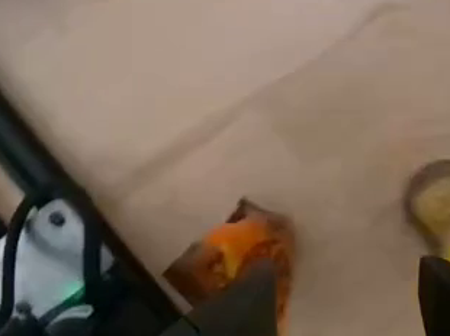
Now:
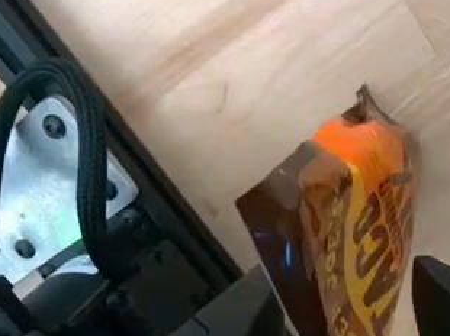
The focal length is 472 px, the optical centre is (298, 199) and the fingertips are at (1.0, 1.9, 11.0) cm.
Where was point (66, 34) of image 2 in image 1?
[63, 157]
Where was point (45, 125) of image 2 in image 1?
[51, 218]
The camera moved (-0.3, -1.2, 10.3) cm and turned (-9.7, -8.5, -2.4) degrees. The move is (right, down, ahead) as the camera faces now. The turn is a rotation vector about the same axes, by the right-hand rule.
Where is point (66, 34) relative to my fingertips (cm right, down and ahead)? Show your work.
Match in image 1: (63, 157)
Lens distortion: small
With the camera's turn undone = (63, 157) rotated by (9.7, 8.5, 2.4) degrees = (143, 71)
Parallax in x = 143 - 66 = 77 px
Pixels from centre = 143 - 298 = -155 px
Depth = (focal length × move right - pixels from centre × move ahead) / parallax = (472 × (-0.3) - (-155) × 10.3) / 77 = (-141.6 - (-1596.5)) / 77 = 1454.9 / 77 = 18.9 cm
Right of the camera ≈ -9.4 cm
Down from the camera ≈ -6.7 cm
From the fingertips = (right, down, depth) - fingertips = (-9.4, -6.7, 18.9) - (1.0, 1.9, 11.0) = (-10.4, -8.6, 7.9) cm
Between the fingers? no
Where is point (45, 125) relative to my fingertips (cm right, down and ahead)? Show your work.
Match in image 1: (51, 218)
Lens distortion: small
With the camera's turn undone = (51, 218) rotated by (9.7, 8.5, 2.4) degrees = (134, 131)
Parallax in x = 134 - 45 = 89 px
Pixels from centre = 134 - 298 = -164 px
Depth = (focal length × move right - pixels from centre × move ahead) / parallax = (472 × (-0.3) - (-164) × 10.3) / 89 = (-141.6 - (-1689.2)) / 89 = 1547.6 / 89 = 17.4 cm
Right of the camera = (x - centre x) × depth / focal length = (45 - 298) × 17.4 / 472 = -9.3 cm
Down from the camera = (y - centre y) × depth / focal length = (125 - 199) × 17.4 / 472 = -2.7 cm
From the fingertips = (right, down, depth) - fingertips = (-9.3, -2.7, 17.4) - (1.0, 1.9, 11.0) = (-10.3, -4.6, 6.4) cm
Between the fingers? no
